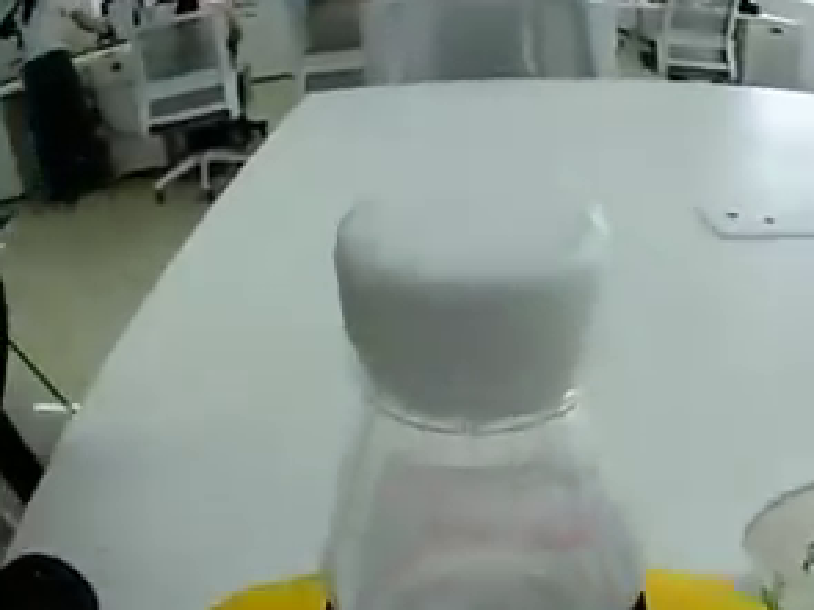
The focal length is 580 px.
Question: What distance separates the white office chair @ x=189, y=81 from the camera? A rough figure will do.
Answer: 229 cm

